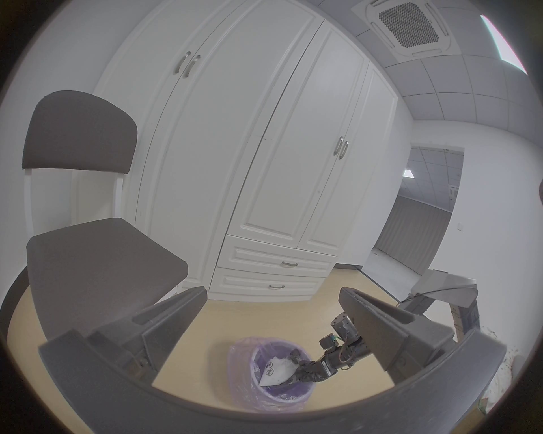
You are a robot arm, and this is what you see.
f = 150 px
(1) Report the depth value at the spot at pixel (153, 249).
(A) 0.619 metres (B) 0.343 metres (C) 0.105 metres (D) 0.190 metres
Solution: B
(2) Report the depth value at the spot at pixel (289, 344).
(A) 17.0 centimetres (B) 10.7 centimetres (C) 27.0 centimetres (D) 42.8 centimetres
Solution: D
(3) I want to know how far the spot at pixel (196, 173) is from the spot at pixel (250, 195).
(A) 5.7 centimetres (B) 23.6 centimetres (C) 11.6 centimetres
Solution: B
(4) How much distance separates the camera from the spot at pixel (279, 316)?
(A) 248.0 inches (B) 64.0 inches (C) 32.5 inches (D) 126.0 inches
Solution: C
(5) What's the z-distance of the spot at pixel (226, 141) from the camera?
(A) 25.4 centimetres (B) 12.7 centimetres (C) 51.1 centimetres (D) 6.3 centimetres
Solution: C
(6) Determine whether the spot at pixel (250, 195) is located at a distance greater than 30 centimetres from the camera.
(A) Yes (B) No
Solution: A
